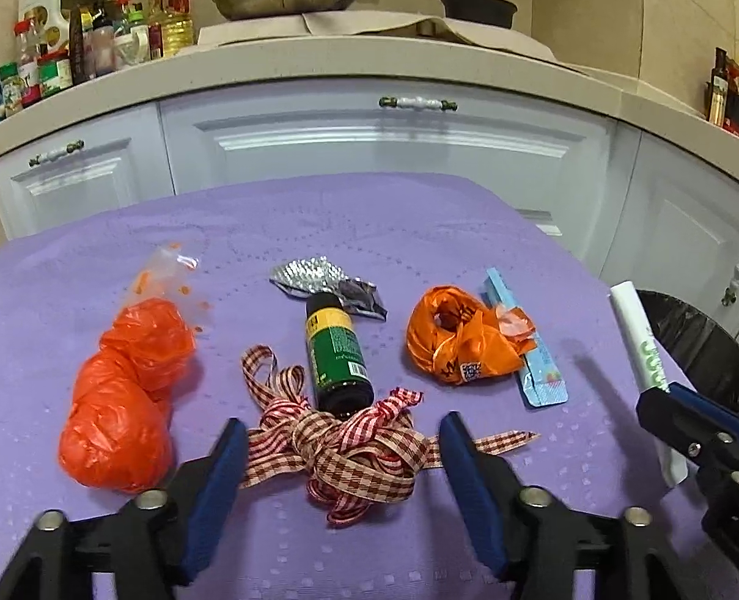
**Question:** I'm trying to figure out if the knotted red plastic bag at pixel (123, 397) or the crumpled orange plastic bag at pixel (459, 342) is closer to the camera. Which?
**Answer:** The knotted red plastic bag is nearer.

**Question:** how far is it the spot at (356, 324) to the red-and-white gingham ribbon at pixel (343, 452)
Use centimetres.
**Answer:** Around 9.7 centimetres.

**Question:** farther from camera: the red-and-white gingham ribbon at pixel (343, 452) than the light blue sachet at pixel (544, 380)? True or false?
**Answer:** False.

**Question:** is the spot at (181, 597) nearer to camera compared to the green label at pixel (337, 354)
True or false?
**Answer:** True.

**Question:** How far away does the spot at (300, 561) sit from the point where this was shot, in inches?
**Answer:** I'd estimate 4.1 inches.

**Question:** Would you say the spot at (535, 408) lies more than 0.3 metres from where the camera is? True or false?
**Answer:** False.

